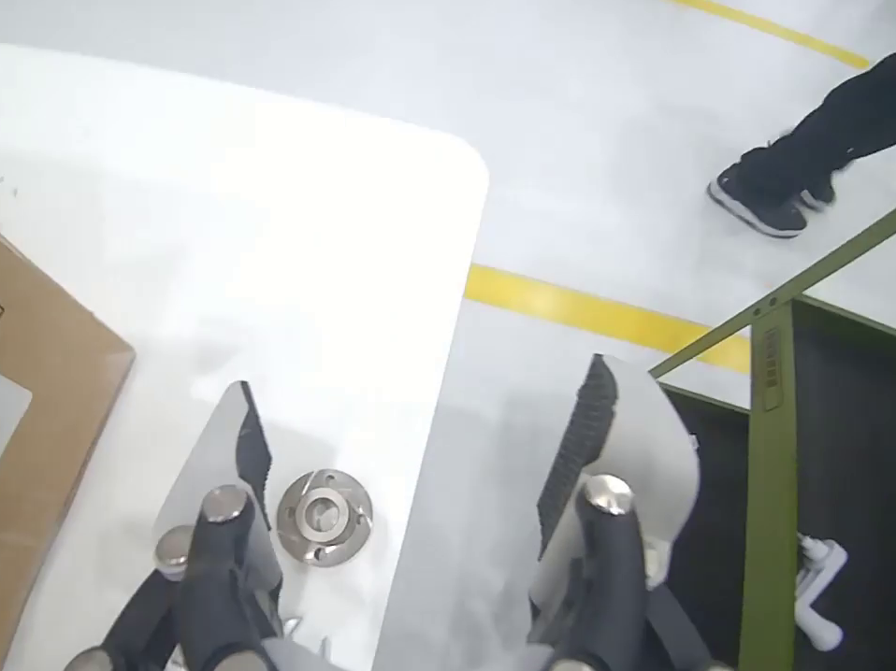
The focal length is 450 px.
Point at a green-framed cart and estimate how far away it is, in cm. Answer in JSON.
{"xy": [867, 488], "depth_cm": 50.6}
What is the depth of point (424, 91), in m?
1.24
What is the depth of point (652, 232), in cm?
113.9
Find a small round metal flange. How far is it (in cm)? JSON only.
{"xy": [323, 518], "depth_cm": 25.6}
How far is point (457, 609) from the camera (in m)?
0.81
